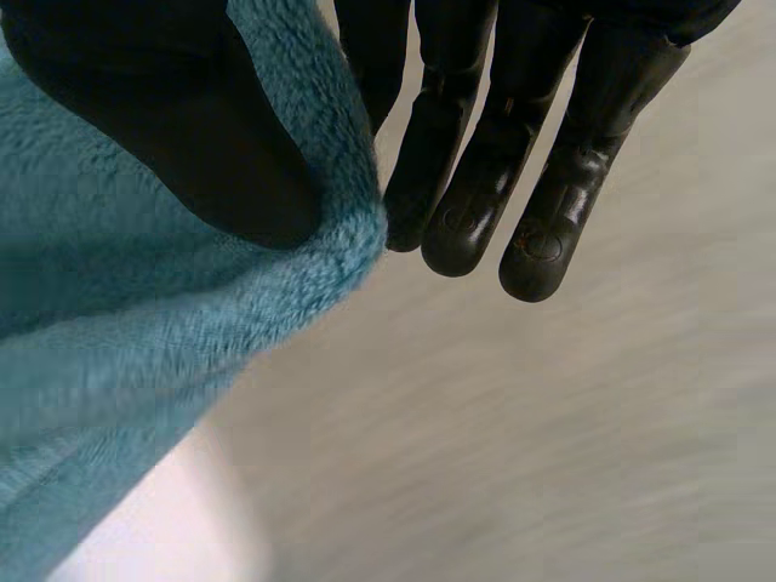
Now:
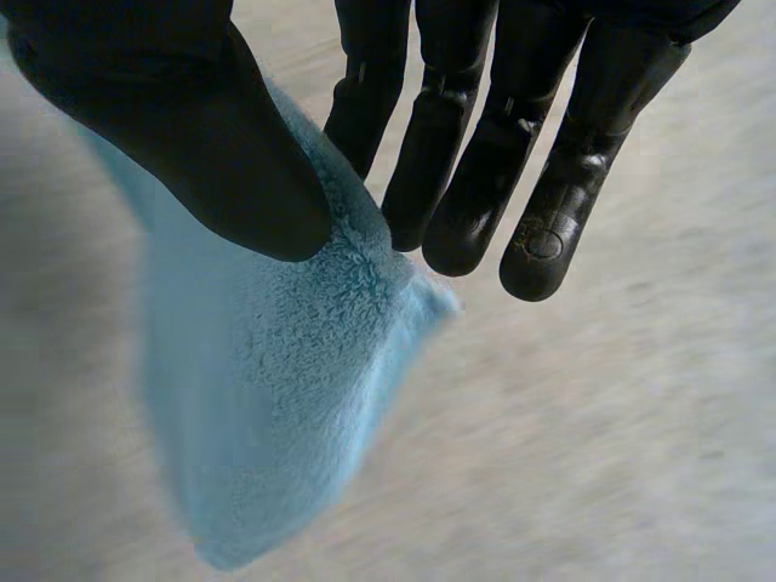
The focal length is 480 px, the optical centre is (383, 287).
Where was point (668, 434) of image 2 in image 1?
out of view
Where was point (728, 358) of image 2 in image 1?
out of view
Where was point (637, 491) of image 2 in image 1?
[755, 411]
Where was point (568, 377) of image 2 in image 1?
[709, 285]
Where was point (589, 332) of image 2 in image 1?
[748, 240]
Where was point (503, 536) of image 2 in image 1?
[603, 427]
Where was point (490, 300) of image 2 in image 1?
[640, 190]
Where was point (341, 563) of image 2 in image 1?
[443, 421]
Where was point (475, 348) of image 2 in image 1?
[613, 241]
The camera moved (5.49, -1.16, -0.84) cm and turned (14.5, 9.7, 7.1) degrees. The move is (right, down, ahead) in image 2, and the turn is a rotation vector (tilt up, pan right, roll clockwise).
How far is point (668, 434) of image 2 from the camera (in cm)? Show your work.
Same point in image 1: out of view, so can't triangulate
Depth by eye ~ 62.0 cm
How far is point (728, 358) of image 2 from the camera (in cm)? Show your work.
Same point in image 1: out of view, so can't triangulate
Depth by eye ~ 64.9 cm
